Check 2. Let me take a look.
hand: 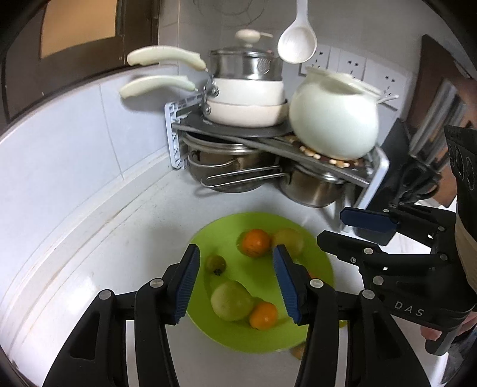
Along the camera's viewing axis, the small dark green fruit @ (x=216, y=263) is 9.2 inches out.
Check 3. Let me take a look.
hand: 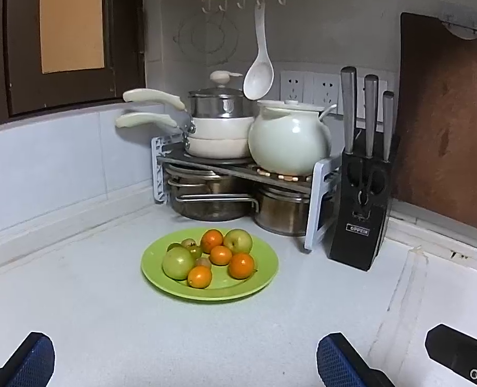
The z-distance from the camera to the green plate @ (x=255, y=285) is 17.7 inches.
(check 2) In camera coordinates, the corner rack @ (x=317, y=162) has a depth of 9.9 inches.
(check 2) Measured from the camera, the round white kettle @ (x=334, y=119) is 7.8 inches away.
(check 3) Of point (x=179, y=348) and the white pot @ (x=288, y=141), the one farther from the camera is the white pot @ (x=288, y=141).
